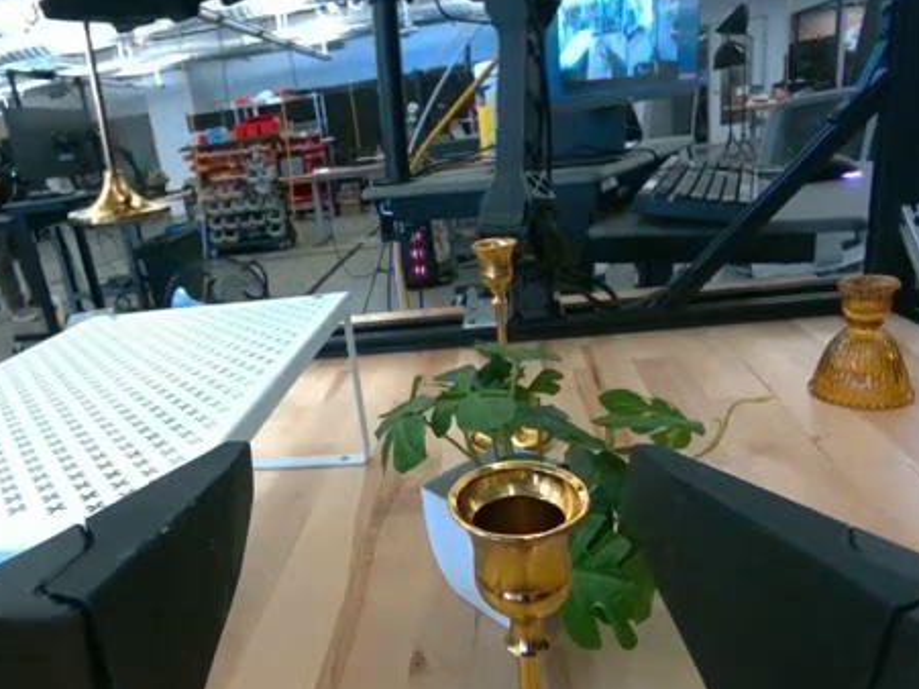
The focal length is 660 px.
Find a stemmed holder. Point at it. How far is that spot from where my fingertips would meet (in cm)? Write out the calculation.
Where the fingertips would meet: pixel (444, 471), depth ≈ 11.0 cm
Stemmed holder: pixel (858, 380), depth ≈ 52.7 cm
Ahead = object depth − fingertip depth = 52.7 − 11.0 = 41.7 cm
Right of the fingertips ≈ 37.4 cm
Down from the fingertips ≈ 0.1 cm
Straight-line distance = √(ahead² + right² + down²) = √(41.7² + 37.4² + 0.1²) = 56.0 cm
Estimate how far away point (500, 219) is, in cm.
70.9
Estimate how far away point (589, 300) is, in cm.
82.1
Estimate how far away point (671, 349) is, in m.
0.684
